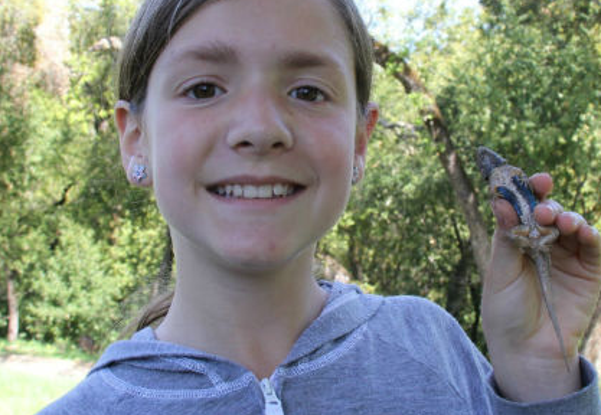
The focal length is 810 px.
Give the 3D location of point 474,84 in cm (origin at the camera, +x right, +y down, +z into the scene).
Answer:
(284, -201, 1302)

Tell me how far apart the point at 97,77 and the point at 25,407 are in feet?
18.1

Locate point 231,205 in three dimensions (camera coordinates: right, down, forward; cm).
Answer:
(-11, 0, 131)

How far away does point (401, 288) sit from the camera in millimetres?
21819

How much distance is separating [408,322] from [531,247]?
0.36 meters

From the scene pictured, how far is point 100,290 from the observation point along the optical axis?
24.6 m

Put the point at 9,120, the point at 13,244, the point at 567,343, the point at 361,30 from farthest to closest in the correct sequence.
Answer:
1. the point at 13,244
2. the point at 9,120
3. the point at 361,30
4. the point at 567,343

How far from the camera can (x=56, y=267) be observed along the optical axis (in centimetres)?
2469

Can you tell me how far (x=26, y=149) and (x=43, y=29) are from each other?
3803 millimetres

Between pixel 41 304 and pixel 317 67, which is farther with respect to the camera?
pixel 41 304

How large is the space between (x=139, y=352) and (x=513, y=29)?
1217cm

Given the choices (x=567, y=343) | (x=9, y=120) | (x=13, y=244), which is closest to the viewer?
(x=567, y=343)

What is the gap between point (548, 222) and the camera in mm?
1225

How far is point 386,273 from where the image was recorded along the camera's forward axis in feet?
73.0

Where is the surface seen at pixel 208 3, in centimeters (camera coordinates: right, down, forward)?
(-16, -35, 140)

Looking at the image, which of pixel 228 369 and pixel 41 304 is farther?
pixel 41 304

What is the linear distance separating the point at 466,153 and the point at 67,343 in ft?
44.0

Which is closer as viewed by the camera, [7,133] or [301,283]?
[301,283]

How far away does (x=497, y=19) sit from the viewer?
13.5 metres

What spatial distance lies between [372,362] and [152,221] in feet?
53.2

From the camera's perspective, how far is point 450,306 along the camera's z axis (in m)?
21.1

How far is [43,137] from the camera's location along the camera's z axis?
74.0ft

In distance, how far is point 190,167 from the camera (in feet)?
4.37
